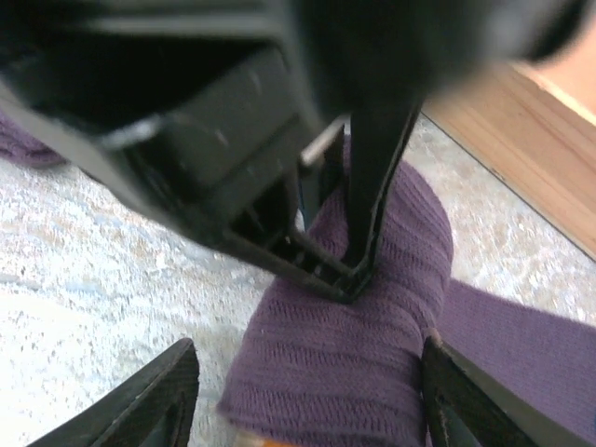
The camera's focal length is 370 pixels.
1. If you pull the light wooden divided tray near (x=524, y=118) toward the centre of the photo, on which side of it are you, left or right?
left
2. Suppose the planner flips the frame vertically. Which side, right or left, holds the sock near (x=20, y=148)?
left
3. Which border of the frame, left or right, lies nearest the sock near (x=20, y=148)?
left
